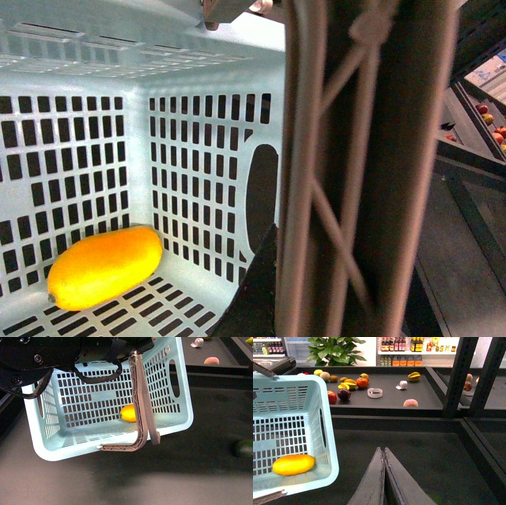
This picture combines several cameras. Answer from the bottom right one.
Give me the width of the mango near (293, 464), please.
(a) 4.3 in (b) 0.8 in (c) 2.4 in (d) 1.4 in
c
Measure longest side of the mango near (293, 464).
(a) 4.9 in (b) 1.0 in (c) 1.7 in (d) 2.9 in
a
